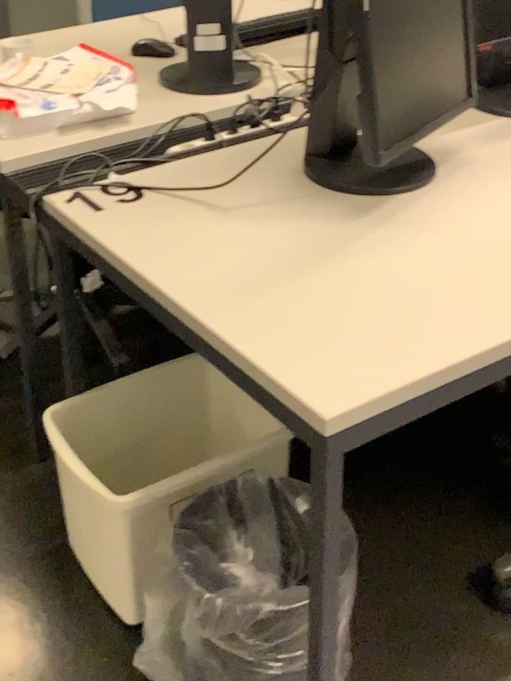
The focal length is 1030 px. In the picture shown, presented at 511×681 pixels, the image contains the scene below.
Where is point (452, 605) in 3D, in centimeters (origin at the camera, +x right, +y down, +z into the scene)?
(36, 48, 200)

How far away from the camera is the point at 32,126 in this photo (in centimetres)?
203

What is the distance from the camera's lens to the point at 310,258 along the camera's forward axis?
1.61 m

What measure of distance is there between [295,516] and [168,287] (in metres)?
0.55

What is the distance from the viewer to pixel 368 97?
1636mm

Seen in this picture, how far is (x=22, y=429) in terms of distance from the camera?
2414mm

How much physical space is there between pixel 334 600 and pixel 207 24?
4.10ft

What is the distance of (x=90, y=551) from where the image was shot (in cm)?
191

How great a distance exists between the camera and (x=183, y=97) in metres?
2.25

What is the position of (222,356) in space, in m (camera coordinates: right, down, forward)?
(-0.04, 0.02, 1.39)

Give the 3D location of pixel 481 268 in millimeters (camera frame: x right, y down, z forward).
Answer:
(344, -111, 1589)

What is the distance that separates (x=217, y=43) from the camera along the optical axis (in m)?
2.38

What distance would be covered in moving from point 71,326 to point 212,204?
2.07 ft

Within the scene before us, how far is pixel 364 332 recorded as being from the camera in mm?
1426

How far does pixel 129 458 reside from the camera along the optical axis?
2.05m
